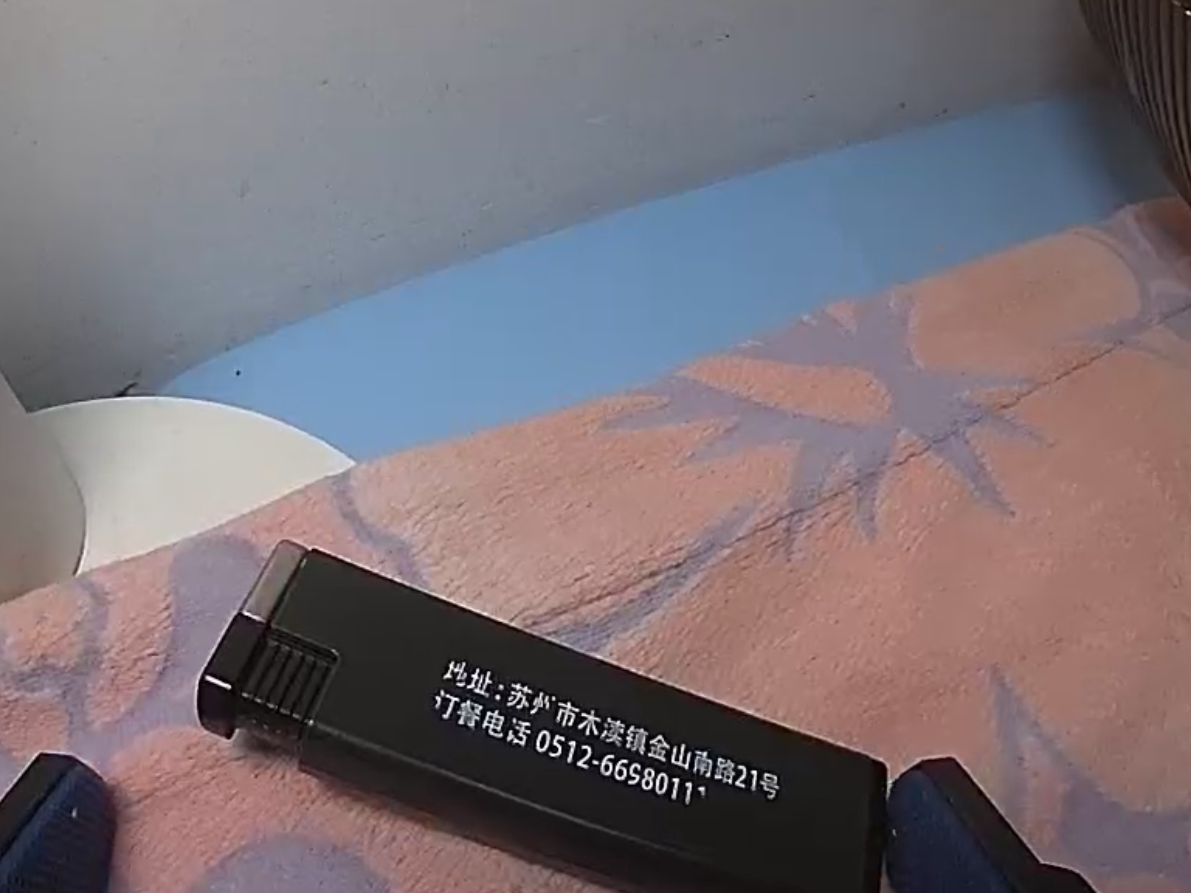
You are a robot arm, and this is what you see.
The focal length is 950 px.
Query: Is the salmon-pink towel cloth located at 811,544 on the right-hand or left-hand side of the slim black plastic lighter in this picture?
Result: Right
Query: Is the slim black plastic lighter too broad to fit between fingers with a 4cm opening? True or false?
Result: False
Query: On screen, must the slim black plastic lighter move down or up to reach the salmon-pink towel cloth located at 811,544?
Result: Up
